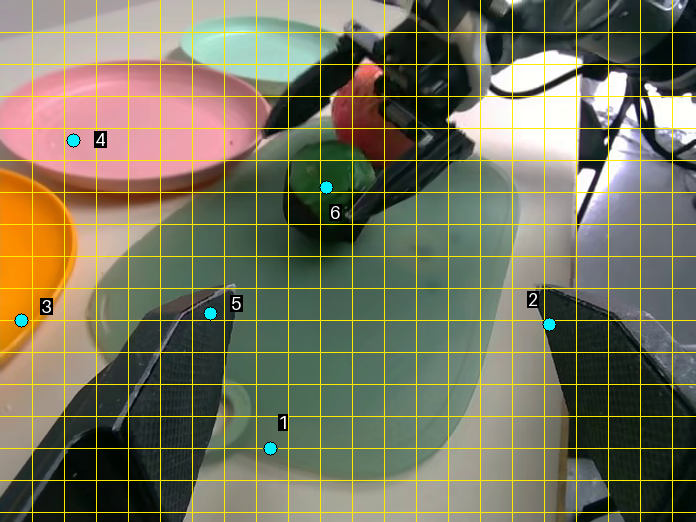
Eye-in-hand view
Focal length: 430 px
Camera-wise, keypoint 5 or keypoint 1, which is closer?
keypoint 5

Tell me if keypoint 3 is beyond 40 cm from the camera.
no

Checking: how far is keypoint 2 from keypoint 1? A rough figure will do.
~13 cm

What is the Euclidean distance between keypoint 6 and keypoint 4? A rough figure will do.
~22 cm

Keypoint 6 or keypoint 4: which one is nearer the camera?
keypoint 6

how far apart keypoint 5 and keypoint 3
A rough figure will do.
~18 cm

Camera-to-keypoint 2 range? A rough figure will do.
~10 cm

